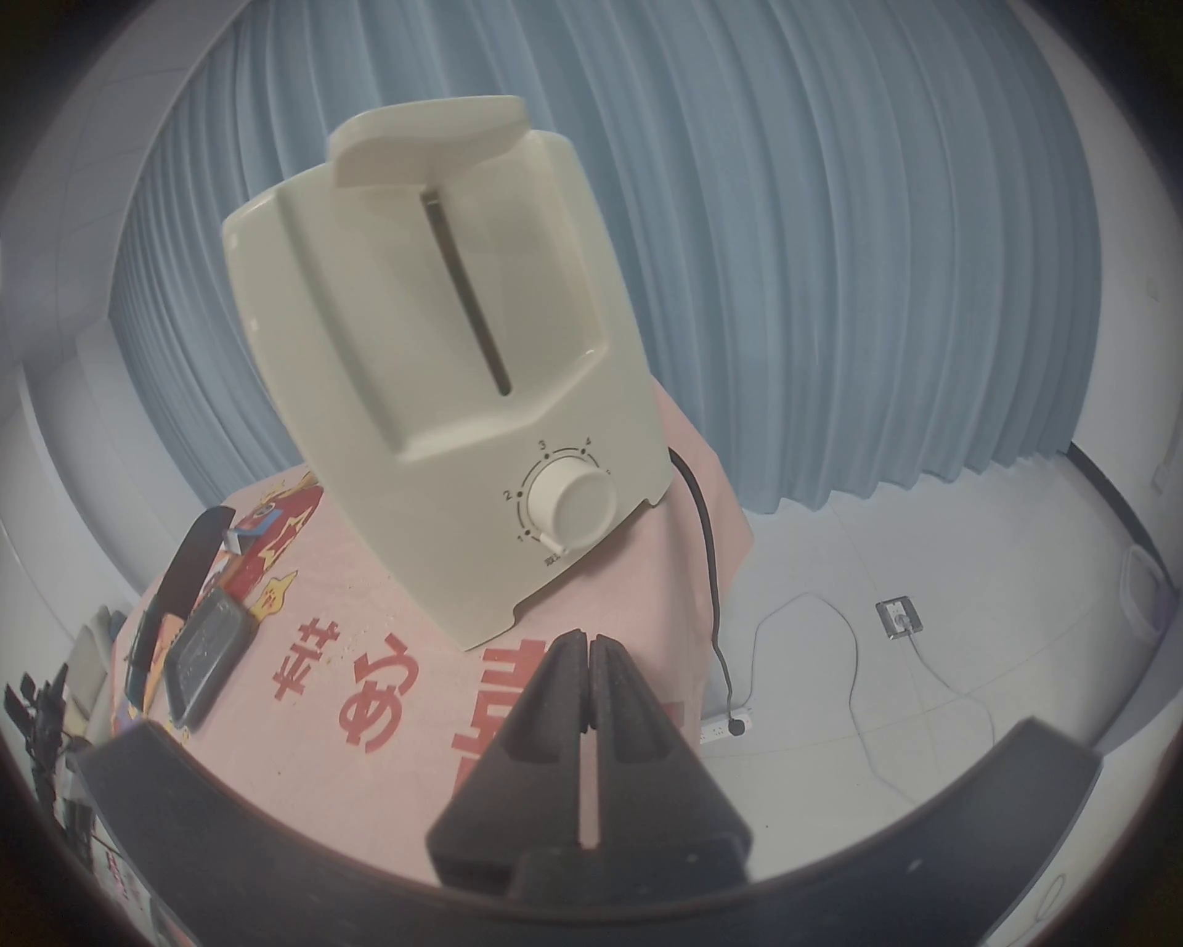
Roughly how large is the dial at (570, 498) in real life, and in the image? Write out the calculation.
True span ≈ 3.1 cm
Edges: (554, 460), (591, 545)
Span in pixels = √((591 − 554)² + (545 − 460)²) = 93 px
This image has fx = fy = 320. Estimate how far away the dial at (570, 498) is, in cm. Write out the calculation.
Depth = focal length × true span / span in pixels = 320 × 3.1 / 93 = 10.7 cm
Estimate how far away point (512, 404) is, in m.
0.098
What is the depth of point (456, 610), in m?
0.102
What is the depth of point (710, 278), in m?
0.667
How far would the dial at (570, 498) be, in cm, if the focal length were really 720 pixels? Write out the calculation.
Depth = focal length × true span / span in pixels = 720 × 3.1 / 93 = 24.0 cm
